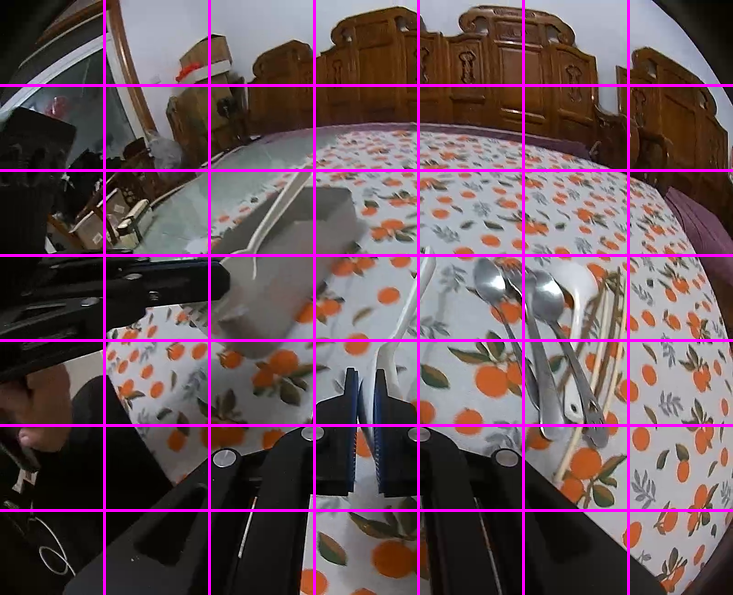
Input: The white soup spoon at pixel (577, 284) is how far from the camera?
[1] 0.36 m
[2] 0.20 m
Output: 2
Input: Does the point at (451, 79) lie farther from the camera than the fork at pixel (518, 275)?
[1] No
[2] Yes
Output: 2
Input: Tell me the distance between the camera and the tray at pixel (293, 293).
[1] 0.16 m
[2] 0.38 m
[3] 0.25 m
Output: 3
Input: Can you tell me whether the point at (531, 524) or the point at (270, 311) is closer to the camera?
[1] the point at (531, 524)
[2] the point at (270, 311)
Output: 1
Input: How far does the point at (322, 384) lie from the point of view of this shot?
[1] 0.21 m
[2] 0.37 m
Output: 1
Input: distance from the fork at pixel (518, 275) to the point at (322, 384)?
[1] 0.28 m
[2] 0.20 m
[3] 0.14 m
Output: 2
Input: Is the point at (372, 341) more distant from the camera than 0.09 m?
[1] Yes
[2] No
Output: 1
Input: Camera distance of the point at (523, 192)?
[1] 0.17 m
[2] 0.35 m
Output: 2
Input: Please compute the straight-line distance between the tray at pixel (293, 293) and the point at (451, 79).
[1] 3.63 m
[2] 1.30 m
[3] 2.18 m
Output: 2
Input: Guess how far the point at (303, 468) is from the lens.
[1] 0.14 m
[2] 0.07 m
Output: 2
